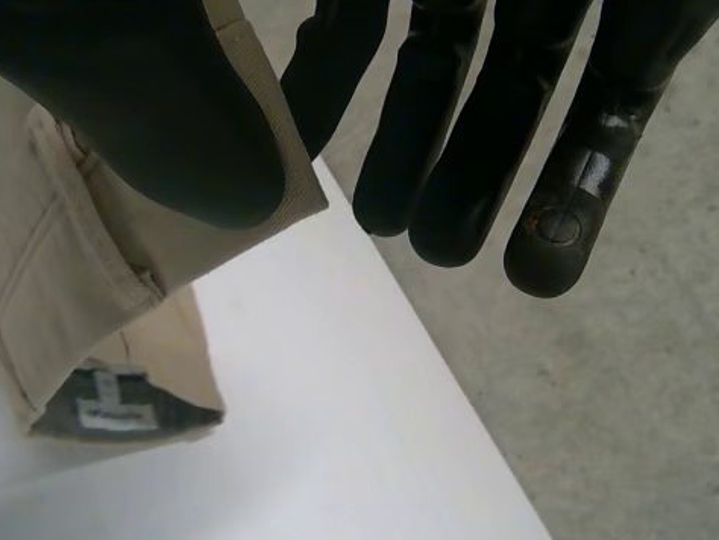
Operator: More than 30 cm between the camera and the spot at pixel (x=360, y=240)? Format: JSON
Robot: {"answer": true}
Operator: How far off is the spot at pixel (x=583, y=513) from whoever took this picture (centimetres)? Roughly is fine. Format: JSON
Robot: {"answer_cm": 75}
Operator: What's the camera's distance to the spot at pixel (x=510, y=287) (centimetres)? Roughly is fine. Format: JSON
Robot: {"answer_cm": 76}
Operator: Find which of the spot at pixel (x=366, y=272) and the spot at pixel (x=712, y=149) lies farther from the camera. Format: JSON
Robot: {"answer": "spot at pixel (x=366, y=272)"}
Operator: I'd like to know the distance between the spot at pixel (x=510, y=287) and the spot at pixel (x=534, y=308). Answer in centimetres. Roughly is fine. Format: JSON
Robot: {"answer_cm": 4}
